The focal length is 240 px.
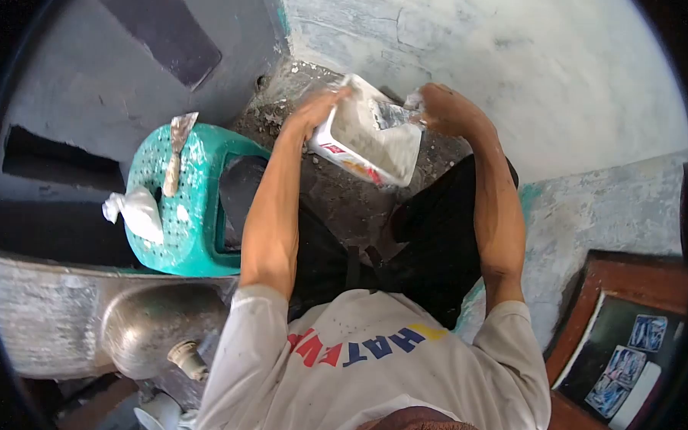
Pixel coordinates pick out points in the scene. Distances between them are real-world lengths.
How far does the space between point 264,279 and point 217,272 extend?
0.22 meters

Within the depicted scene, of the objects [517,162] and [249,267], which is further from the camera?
[517,162]

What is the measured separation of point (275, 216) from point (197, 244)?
0.18m

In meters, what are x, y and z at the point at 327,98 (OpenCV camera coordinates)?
(-0.029, -0.205, 0.377)

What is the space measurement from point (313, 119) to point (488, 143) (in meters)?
0.29

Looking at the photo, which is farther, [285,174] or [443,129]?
[285,174]

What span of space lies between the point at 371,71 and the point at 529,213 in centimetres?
80.5

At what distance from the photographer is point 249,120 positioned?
2.753 feet

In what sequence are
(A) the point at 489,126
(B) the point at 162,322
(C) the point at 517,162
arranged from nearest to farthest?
(A) the point at 489,126 → (B) the point at 162,322 → (C) the point at 517,162

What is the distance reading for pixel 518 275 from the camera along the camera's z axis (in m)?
0.28

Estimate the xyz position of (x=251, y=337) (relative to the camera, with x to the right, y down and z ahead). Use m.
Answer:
(-0.100, 0.133, 0.217)

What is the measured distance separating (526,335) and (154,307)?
0.69 meters

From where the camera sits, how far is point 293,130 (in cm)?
36.5

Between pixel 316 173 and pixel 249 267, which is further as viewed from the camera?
pixel 316 173

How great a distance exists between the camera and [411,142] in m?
0.56

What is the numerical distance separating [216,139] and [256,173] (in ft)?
0.43

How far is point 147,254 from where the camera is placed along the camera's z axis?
1.176 feet

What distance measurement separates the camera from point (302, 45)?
0.74 metres

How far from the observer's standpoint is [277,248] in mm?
309

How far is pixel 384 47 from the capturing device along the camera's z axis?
58.8 centimetres

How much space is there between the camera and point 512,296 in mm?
266

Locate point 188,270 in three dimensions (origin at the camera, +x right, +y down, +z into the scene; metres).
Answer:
(-0.296, 0.105, 0.369)

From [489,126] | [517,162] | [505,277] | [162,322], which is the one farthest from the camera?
[517,162]
